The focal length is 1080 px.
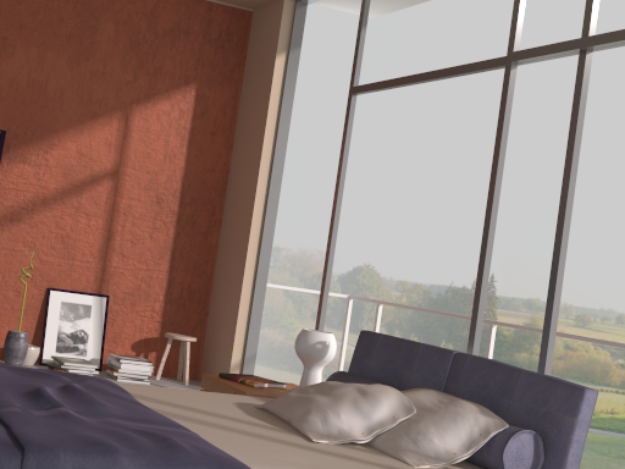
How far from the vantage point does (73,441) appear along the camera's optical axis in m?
3.20

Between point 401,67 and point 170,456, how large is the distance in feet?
72.8

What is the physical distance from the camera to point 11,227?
758 cm

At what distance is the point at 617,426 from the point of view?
2336 centimetres

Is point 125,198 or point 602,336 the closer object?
point 125,198

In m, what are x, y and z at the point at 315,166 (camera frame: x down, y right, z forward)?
(-1.57, 0.06, 25.17)

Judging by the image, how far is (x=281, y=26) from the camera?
7825mm

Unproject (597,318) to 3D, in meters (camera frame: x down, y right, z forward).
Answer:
(1.75, 5.98, 23.58)

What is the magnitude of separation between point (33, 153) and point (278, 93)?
1824 millimetres

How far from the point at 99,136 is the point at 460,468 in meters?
4.60

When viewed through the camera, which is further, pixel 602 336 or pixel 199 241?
pixel 602 336

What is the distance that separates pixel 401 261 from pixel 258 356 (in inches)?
156

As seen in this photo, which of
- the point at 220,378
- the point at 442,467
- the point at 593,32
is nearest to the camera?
the point at 442,467

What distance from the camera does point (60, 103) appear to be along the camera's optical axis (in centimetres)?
770

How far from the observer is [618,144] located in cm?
2373

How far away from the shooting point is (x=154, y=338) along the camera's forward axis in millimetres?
8079

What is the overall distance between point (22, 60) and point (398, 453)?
15.4ft

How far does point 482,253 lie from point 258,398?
1307 millimetres

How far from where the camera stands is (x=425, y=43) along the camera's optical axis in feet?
81.3

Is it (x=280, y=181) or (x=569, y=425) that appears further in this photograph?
(x=280, y=181)

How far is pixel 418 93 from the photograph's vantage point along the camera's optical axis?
2476cm

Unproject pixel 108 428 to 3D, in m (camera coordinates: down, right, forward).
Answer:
(0.63, -0.67, 3.51)

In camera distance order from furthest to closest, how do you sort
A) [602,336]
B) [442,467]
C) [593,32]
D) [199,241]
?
[602,336], [199,241], [593,32], [442,467]
